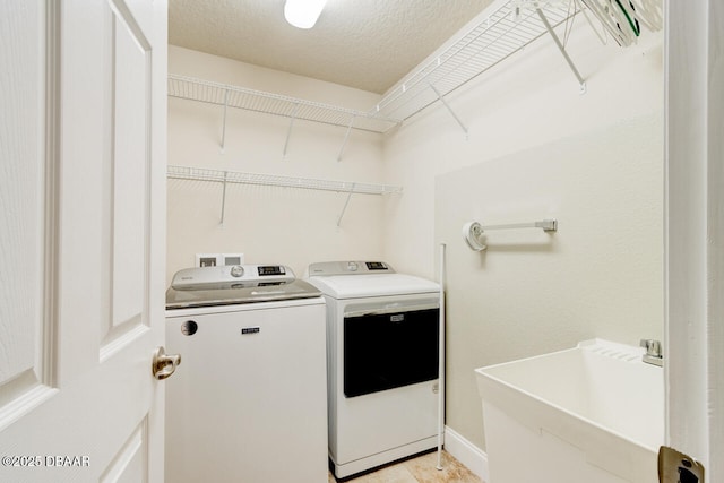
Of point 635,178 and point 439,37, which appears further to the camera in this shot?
point 439,37

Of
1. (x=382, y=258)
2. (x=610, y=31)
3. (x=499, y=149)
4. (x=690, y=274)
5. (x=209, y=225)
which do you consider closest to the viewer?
(x=690, y=274)

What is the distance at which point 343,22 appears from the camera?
1803 mm

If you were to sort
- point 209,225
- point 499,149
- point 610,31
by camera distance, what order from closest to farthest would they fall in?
point 610,31 < point 499,149 < point 209,225

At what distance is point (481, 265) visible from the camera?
178 cm

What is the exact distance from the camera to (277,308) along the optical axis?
1565 mm

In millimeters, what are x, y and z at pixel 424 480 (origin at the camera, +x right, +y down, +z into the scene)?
(341, 1295, 1726)

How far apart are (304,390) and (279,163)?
1.53m

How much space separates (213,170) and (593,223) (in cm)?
203

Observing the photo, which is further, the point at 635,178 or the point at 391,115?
the point at 391,115

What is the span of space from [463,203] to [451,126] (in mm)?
519

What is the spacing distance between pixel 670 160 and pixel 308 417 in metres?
1.72

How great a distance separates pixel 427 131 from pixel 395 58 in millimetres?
532

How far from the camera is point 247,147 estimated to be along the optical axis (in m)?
2.23

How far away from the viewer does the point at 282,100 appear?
2057mm

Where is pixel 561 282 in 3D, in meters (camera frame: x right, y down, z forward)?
(0.86, 0.18, 1.37)

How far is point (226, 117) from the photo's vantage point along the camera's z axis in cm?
217

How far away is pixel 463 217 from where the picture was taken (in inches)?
74.7

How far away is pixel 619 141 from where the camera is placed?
118 centimetres

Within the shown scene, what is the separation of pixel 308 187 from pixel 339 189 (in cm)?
26

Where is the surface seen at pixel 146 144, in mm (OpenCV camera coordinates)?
(-505, -228, 745)

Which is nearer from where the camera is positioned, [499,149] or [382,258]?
[499,149]

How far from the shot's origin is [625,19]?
3.29 ft
